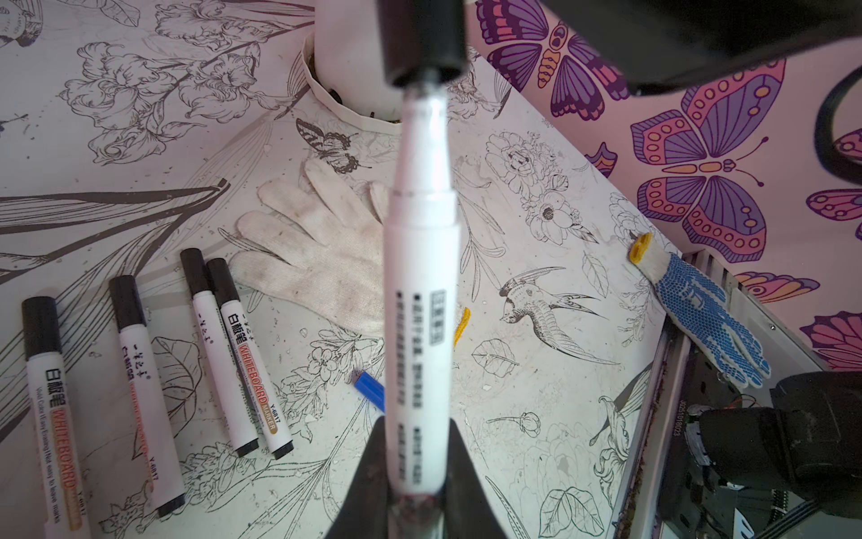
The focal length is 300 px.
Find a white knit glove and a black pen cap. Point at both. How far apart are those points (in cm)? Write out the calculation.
White knit glove: at (330, 276), depth ≈ 25.8 cm
Black pen cap: at (121, 285), depth ≈ 19.7 cm
Difference across the image ≈ 11.9 cm
Depth difference = 25.8 − 19.7 = 6.1 cm
Straight-line distance = √(difference across the image² + depth difference²) = √(11.9² + 6.1²) = 13.4 cm
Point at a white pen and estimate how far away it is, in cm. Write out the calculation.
Position in the image: (213, 335)
Edges: (188, 248), (248, 452)
Apparent size = √((248 − 188)² + (452 − 248)²) = 213 px
Actual size ≈ 13.9 cm
Depth = focal length × actual size / apparent size = 300 × 13.9 / 213 = 19.6 cm
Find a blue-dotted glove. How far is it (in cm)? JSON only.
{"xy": [692, 298], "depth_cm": 39.9}
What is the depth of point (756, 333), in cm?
44.1
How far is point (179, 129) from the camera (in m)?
0.267
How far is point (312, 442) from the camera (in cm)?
20.9
